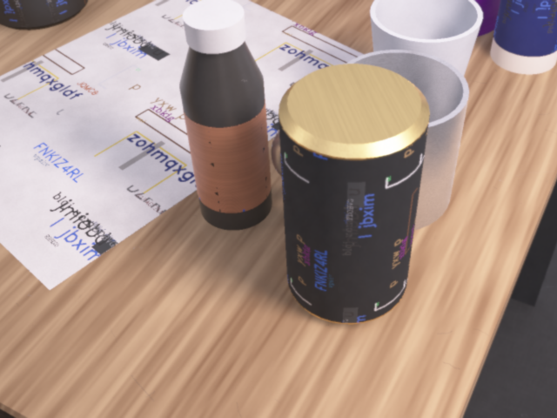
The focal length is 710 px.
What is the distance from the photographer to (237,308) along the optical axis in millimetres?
381

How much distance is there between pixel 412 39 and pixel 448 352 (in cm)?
18.0

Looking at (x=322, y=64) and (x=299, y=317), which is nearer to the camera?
(x=299, y=317)

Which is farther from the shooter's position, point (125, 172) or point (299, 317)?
point (125, 172)

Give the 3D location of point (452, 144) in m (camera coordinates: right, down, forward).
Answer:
(0.095, -0.035, 0.383)

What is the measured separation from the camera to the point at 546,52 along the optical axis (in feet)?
1.673

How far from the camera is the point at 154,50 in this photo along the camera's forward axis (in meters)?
0.566

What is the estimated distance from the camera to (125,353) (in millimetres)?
365

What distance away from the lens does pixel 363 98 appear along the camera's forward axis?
30.7 centimetres

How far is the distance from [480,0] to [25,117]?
350mm

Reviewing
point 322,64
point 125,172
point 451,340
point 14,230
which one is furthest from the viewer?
point 322,64

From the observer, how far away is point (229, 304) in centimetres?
38.4

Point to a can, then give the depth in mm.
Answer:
[351,188], 297 mm

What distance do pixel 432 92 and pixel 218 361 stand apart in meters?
0.200

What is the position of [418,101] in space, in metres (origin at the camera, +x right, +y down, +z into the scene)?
(0.060, -0.046, 0.304)

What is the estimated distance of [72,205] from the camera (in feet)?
1.455

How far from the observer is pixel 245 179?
1.299ft

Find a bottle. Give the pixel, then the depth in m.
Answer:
(225, 117), 0.362 m

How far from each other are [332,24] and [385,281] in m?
0.301
